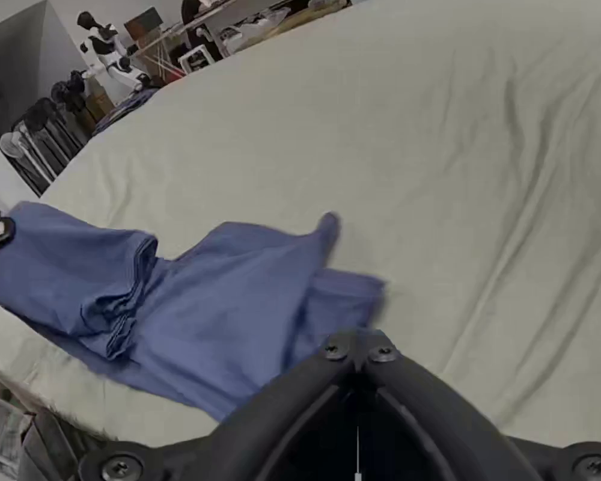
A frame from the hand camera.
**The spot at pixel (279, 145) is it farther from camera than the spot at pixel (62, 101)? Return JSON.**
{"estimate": false}

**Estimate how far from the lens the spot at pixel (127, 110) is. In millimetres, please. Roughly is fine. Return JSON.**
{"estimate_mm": 1157}

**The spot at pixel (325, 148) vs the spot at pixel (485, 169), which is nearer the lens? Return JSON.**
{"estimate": "spot at pixel (485, 169)"}

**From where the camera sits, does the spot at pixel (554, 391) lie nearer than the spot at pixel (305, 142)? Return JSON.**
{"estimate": true}

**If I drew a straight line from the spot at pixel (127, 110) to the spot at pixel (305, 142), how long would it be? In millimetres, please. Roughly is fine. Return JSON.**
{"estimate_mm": 1064}

